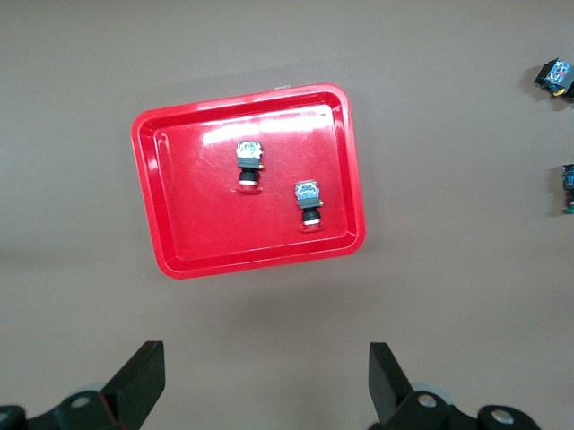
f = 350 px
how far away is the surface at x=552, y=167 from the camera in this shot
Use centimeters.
The depth is 55.8 centimeters.
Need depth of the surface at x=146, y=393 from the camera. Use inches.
5.2 inches.
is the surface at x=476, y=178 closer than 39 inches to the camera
yep
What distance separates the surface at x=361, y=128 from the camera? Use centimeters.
Roughly 54.9 centimeters.
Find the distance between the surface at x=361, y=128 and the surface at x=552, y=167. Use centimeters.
About 31.6 centimeters.
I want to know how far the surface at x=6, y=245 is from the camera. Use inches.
Around 22.5 inches.
